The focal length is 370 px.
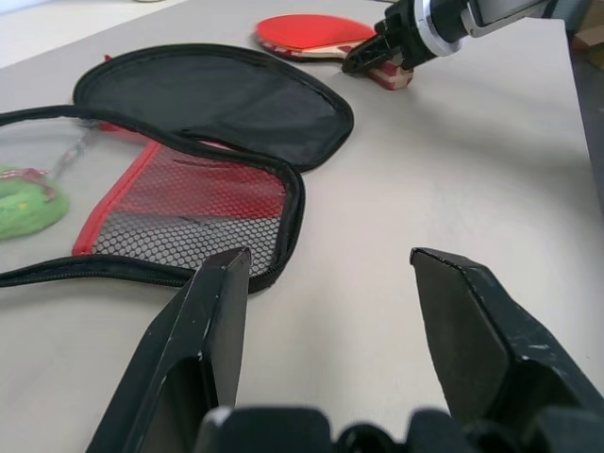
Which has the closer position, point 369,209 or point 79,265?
point 79,265

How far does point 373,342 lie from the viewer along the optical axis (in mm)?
178

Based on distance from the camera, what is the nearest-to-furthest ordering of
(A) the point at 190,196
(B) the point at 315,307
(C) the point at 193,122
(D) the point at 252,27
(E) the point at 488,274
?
(E) the point at 488,274 → (B) the point at 315,307 → (A) the point at 190,196 → (C) the point at 193,122 → (D) the point at 252,27

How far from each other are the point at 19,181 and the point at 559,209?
14.62 inches

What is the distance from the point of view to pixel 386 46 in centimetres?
35.9

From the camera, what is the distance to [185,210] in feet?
0.774

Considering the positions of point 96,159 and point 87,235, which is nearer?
point 87,235

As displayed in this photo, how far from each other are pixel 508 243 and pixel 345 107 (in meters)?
0.185

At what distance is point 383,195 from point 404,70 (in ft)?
0.597

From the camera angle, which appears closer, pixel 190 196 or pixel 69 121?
pixel 190 196

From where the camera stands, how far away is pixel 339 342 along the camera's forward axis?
178mm

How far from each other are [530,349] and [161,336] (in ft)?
0.204

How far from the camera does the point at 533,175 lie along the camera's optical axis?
0.279 metres

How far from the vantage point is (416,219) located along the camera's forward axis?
0.242 metres

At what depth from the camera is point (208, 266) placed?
7.9 cm

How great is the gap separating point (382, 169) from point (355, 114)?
8.9cm

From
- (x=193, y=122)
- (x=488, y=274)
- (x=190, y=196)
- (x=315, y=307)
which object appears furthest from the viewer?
(x=193, y=122)

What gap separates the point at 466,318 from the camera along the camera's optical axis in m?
0.072

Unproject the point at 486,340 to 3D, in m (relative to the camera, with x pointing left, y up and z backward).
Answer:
(-0.033, -0.020, -0.066)

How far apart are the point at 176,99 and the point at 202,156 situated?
0.353 ft

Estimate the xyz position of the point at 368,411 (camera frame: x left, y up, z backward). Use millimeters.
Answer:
(-29, -76, -155)

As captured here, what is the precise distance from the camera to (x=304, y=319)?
0.187m

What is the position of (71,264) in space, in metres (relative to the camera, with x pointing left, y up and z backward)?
(0.121, -0.018, -0.195)
